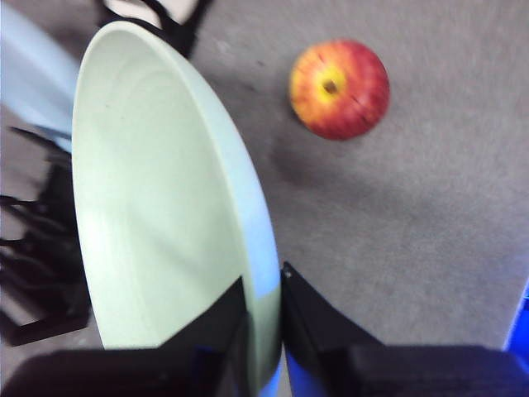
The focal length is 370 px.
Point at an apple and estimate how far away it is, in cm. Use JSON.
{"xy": [339, 78], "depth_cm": 25.9}
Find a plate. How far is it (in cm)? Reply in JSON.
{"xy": [173, 219], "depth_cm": 19.3}
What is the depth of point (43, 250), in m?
0.425
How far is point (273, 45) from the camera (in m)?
0.354
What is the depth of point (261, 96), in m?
0.352
